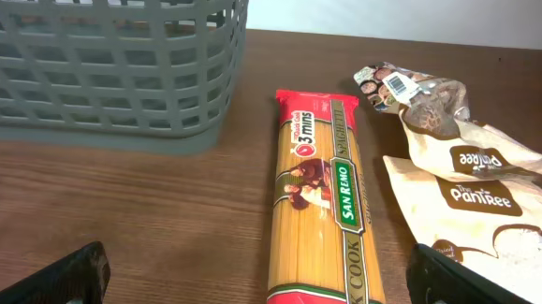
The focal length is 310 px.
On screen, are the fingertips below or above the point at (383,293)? Above
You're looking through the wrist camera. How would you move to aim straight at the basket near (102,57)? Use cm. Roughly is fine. Left 12 centimetres / up 4 centimetres
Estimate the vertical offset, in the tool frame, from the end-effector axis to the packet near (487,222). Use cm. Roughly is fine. Down 10 centimetres
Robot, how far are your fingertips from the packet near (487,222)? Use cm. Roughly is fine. Approximately 26 centimetres
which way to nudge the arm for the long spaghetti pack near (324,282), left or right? Right
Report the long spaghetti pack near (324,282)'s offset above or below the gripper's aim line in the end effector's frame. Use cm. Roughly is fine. Down 10 centimetres
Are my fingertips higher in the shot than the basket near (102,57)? No
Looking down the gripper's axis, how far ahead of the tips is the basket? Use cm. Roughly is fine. Approximately 17 centimetres
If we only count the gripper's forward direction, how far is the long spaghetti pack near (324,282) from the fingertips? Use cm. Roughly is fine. Approximately 7 centimetres
